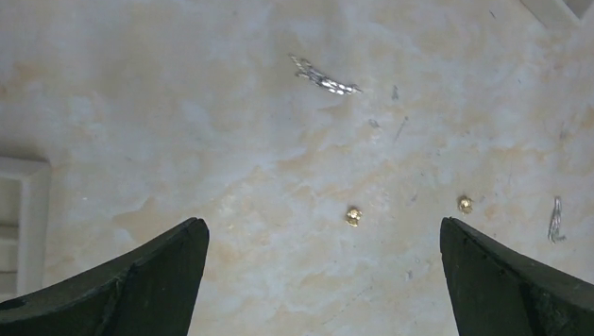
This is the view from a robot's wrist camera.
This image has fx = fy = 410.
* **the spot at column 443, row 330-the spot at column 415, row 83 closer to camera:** spot at column 415, row 83
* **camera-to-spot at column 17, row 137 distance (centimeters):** 25
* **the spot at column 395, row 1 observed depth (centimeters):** 27
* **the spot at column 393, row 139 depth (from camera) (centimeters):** 29
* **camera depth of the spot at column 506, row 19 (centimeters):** 29
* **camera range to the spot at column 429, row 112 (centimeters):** 29
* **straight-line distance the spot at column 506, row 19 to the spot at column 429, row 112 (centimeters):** 9
